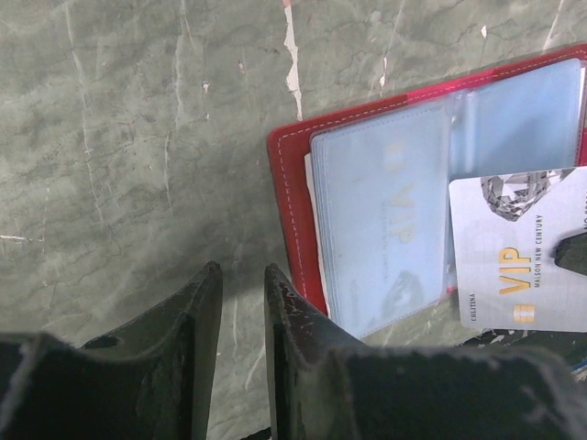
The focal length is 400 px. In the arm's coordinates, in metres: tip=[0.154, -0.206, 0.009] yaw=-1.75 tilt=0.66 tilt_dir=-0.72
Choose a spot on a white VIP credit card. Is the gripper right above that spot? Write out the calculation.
White VIP credit card: pixel (517, 211)
Spot straight below the gripper: (237, 262)
Offset right in the picture: about 0.111 m
Offset up in the picture: about 0.018 m
Picture right, in the arm's axes = (cos(yaw), sin(yaw)) = (cos(-1.75), sin(-1.75)) = (-0.178, -0.984)
Picture up, in the arm's axes = (-sin(yaw), cos(yaw)) = (0.984, -0.178)
Move = offset right * picture right + offset up * picture up = 0.111 * (-0.178, -0.984) + 0.018 * (0.984, -0.178) = (-0.002, -0.112) m
Goal = tip + move = (0.154, -0.206) + (-0.002, -0.112) = (0.152, -0.318) m
Distance to move = sqrt((-0.002)^2 + (-0.112)^2) = 0.112 m
Lined up (within 0.02 m)? 0.112 >= 0.02, so no
